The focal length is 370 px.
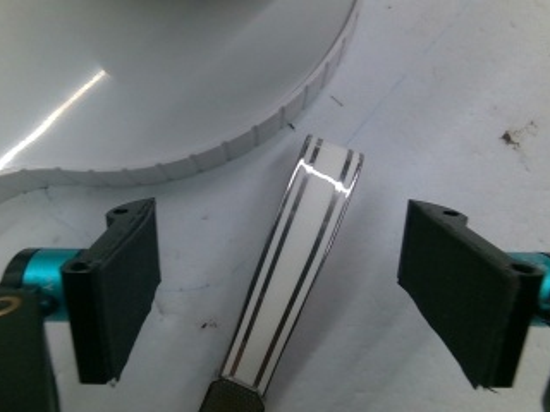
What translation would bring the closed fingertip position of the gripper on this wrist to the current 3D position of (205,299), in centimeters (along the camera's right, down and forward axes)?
(-2.2, 2.2, 0.0)

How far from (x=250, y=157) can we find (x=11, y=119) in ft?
0.247

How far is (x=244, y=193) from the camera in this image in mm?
121

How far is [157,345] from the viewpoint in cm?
11.1

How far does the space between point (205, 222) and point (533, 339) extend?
102 millimetres

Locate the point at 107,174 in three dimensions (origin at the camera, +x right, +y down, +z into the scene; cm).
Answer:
(-5.1, -1.0, 10.9)

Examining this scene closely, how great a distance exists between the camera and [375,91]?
13.0 cm

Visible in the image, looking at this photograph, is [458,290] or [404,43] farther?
[404,43]

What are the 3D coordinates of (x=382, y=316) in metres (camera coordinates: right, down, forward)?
(0.032, 0.034, 0.116)

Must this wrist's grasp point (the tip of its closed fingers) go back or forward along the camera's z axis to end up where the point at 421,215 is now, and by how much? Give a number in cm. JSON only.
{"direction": "back", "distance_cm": 2.7}

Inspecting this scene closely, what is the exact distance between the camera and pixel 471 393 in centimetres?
11.3

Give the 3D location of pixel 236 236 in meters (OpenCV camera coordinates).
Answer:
(-0.013, 0.010, 0.118)

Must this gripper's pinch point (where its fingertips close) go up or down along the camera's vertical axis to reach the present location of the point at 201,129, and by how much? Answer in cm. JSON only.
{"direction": "up", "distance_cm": 3.1}

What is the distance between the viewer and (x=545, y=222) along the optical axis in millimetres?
124

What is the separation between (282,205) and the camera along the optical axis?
0.345 feet

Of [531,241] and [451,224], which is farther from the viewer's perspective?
[531,241]

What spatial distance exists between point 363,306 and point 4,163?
4.62 inches

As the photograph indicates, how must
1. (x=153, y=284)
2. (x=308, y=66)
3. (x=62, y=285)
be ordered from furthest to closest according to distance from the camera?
1. (x=308, y=66)
2. (x=153, y=284)
3. (x=62, y=285)

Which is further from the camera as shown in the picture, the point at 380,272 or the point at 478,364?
the point at 380,272

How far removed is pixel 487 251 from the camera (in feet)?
0.232

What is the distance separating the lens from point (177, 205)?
11.9 cm

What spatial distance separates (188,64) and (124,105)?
0.93 inches

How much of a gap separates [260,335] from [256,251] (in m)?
0.026

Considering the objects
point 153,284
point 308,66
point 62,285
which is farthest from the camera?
point 308,66

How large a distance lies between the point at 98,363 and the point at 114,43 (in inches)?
3.77

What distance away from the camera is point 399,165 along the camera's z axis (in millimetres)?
125

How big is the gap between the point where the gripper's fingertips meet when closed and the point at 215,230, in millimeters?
20
